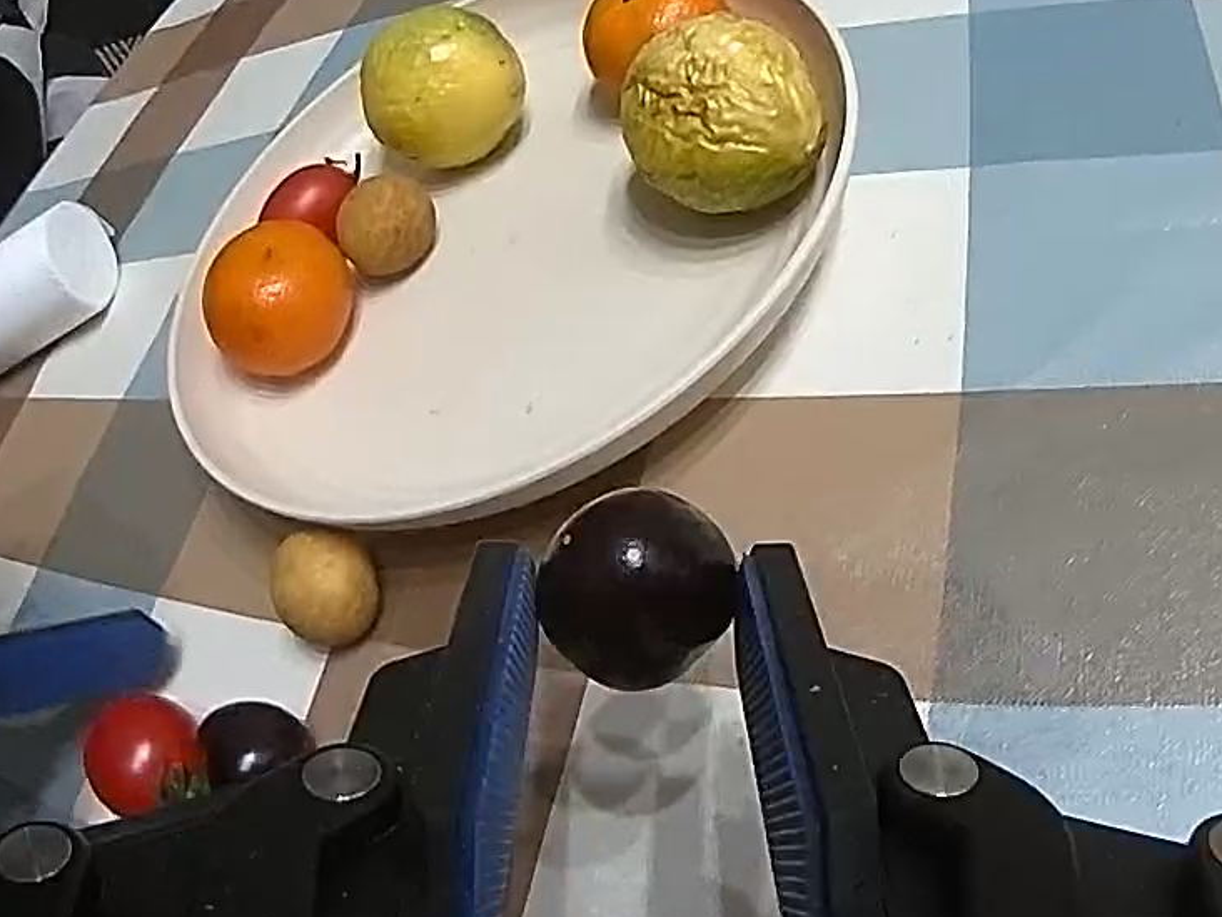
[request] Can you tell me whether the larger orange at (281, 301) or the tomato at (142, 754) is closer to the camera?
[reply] The tomato, I think.
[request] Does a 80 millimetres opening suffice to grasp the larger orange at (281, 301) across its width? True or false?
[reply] true
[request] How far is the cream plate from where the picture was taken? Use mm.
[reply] It's 252 millimetres away.
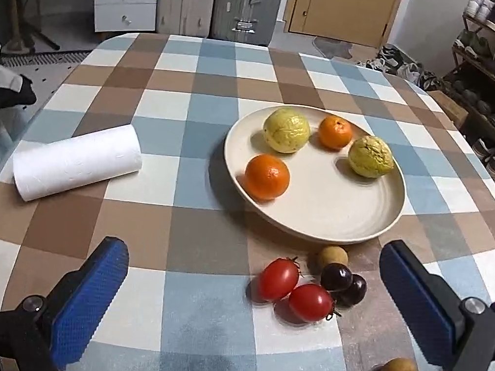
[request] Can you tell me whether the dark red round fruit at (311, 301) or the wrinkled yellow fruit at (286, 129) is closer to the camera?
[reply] The dark red round fruit, I think.
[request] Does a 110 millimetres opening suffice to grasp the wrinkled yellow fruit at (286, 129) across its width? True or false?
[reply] true
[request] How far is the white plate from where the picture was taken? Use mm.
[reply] It's 294 millimetres away.
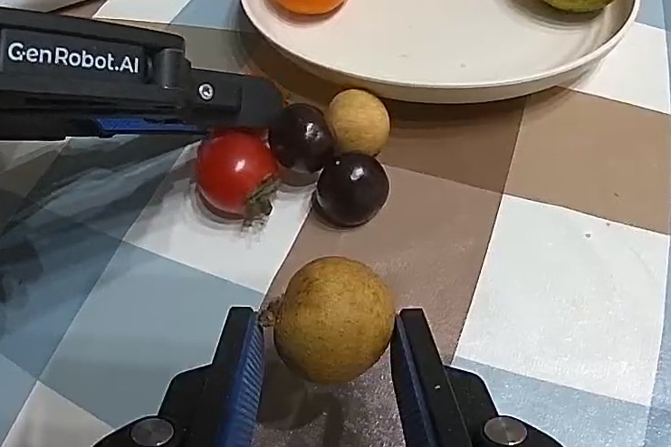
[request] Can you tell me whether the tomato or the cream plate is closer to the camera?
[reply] The tomato, I think.
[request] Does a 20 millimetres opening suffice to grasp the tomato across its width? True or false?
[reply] false
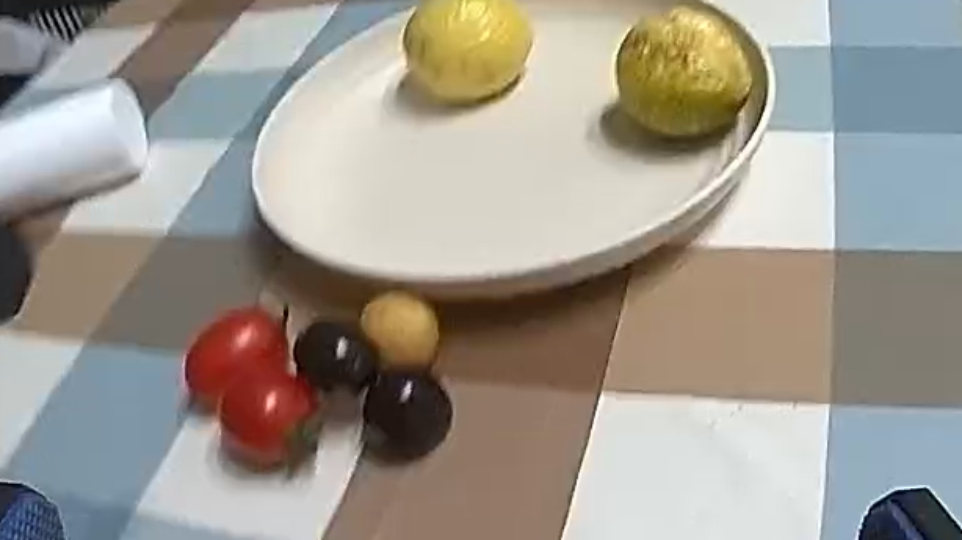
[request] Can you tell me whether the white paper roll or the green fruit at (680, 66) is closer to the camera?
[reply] The green fruit, I think.
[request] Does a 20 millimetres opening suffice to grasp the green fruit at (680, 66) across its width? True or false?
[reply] false
